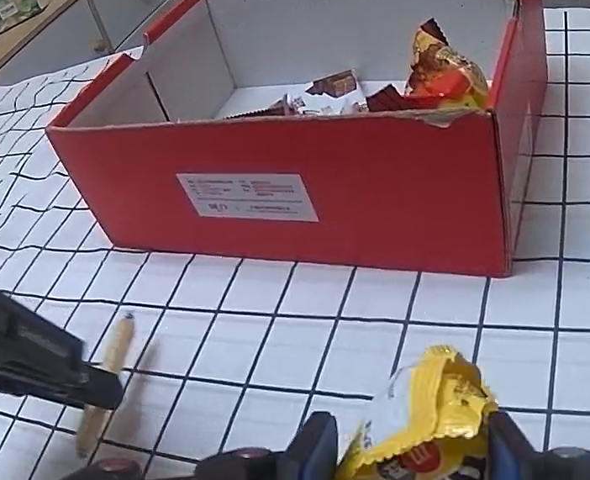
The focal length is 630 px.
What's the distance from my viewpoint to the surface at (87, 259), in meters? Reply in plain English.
From the lens, the surface at (87, 259) is about 0.44 m away.

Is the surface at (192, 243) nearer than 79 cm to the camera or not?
yep

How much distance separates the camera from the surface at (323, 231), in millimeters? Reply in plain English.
Seen from the camera, the surface at (323, 231) lies at a depth of 336 mm.

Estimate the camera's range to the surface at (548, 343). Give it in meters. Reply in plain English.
From the lens, the surface at (548, 343) is about 0.27 m away.

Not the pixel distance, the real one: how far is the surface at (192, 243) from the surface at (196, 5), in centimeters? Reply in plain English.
The 3D distance between the surface at (192, 243) and the surface at (196, 5) comes to 21 cm.

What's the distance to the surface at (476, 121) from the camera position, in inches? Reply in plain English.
The depth of the surface at (476, 121) is 10 in.

